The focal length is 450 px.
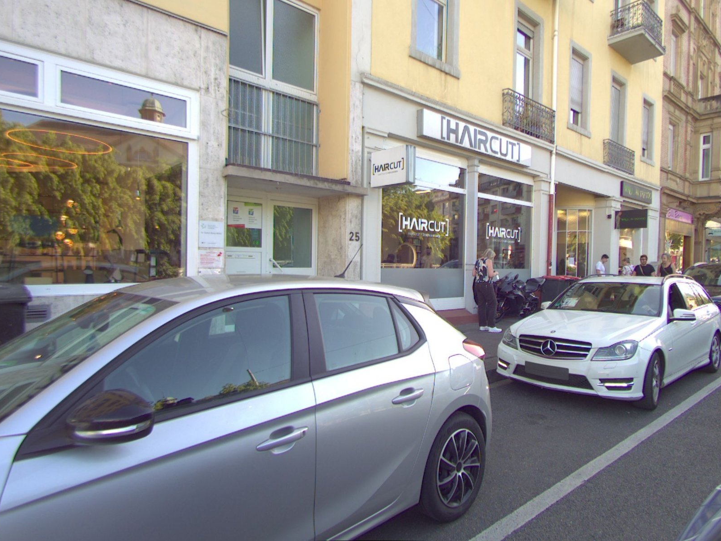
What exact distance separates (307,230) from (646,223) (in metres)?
15.1

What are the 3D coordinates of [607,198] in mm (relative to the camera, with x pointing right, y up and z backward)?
(8406, 2356, -15039)

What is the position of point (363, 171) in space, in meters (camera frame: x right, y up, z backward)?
(0.05, 1.69, -7.96)

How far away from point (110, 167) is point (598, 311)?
10561mm

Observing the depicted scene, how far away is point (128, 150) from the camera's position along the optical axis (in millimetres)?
9341

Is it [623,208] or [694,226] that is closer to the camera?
[623,208]

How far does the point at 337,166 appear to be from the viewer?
7863mm

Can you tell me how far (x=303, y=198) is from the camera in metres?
8.13

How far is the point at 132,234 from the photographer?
909 cm

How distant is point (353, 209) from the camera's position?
777 centimetres

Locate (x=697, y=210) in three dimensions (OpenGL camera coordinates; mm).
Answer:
(15944, 2733, -20767)

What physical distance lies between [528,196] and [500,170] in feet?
5.52

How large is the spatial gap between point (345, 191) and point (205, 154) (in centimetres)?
245

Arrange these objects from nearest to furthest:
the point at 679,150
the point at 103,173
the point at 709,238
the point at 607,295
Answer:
the point at 607,295 < the point at 103,173 < the point at 679,150 < the point at 709,238

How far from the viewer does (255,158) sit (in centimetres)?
753

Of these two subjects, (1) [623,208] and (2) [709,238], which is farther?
(2) [709,238]

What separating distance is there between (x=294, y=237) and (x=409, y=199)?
25.5 ft

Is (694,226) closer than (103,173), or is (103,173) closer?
(103,173)

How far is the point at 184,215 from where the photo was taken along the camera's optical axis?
20.3 ft

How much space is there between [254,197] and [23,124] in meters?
3.14

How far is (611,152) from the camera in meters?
14.4

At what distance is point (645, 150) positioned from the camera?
1751cm

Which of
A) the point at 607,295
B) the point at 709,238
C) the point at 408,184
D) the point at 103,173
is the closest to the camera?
the point at 607,295
